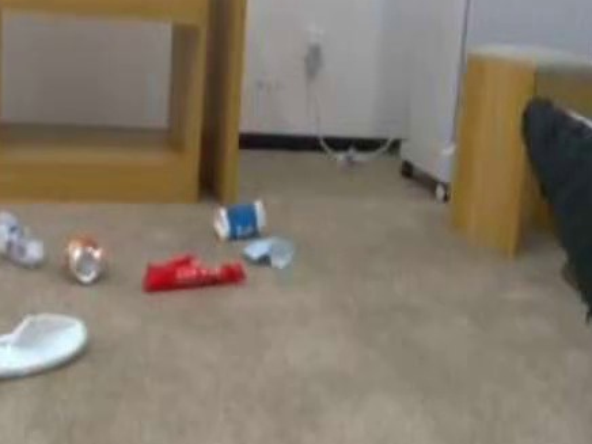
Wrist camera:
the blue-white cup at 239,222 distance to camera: 164 centimetres
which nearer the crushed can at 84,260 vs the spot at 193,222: The crushed can at 84,260
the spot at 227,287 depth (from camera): 139 centimetres
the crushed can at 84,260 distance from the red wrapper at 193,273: 22 centimetres
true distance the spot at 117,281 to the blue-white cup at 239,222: 39 centimetres
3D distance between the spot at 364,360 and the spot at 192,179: 79 centimetres
